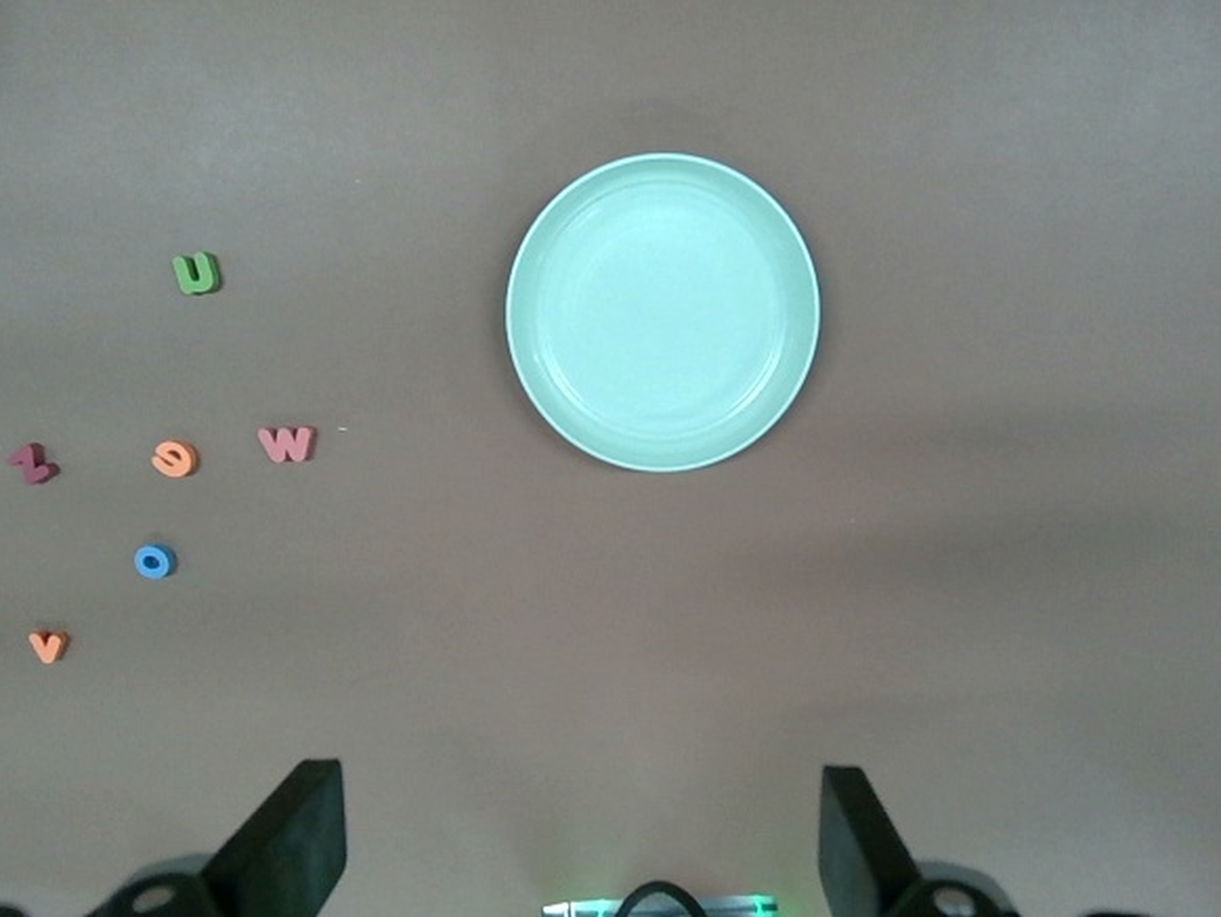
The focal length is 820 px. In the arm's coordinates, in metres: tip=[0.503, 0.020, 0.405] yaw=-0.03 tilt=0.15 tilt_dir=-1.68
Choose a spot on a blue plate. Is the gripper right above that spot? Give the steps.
Blue plate: at (663, 290)
Where the gripper would land: (627, 419)
Gap right in the image ≈ 0.024 m
Gap up in the image ≈ 0.085 m
Image right, in the arm's axes = (cos(yaw), sin(yaw)) = (cos(-0.03), sin(-0.03)) = (1.000, -0.030)
Image up, in the arm's axes = (-sin(yaw), cos(yaw)) = (0.030, 1.000)
Move = gap right * image right + gap up * image up = 0.024 * (1.000, -0.030) + 0.085 * (0.030, 1.000) = (0.027, 0.084) m
Goal = tip + move = (0.503, 0.020) + (0.027, 0.084) = (0.530, 0.104) m
Length of the move = sqrt(0.027^2 + 0.084^2) = 0.088 m
Lined up (within 0.02 m)? 0.088 >= 0.02, so no
